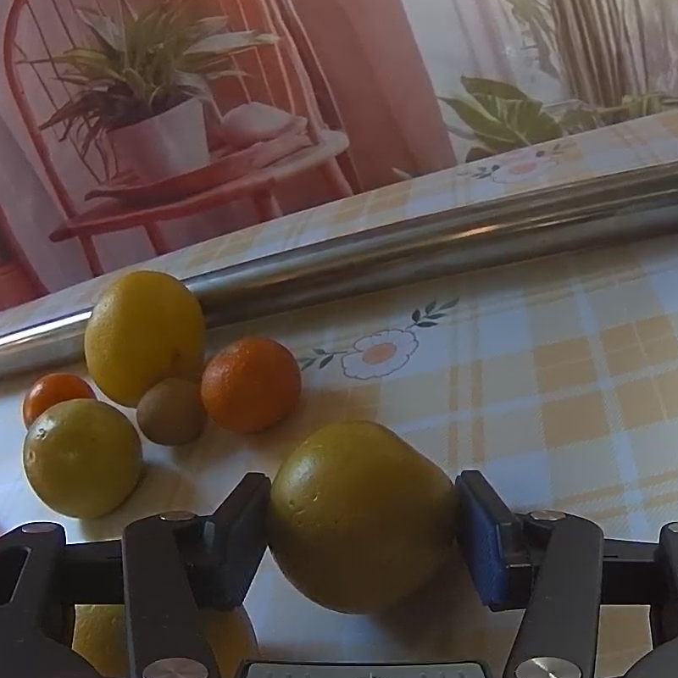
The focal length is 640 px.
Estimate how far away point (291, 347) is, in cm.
27.5
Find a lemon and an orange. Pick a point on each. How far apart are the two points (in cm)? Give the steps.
Lemon: pixel (84, 452), depth ~ 20.9 cm
Orange: pixel (253, 384), depth ~ 21.9 cm
Gap in the image plane ~ 6.7 cm
Depth gap = 21.9 - 20.9 = 1.0 cm
Total distance = sqrt(gap in the image plane**2 + depth gap**2) = sqrt(6.7**2 + 1.0**2) = 6.8 cm
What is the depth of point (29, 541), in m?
0.084
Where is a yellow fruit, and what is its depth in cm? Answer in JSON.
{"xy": [145, 330], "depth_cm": 24.7}
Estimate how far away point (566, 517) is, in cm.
9.6
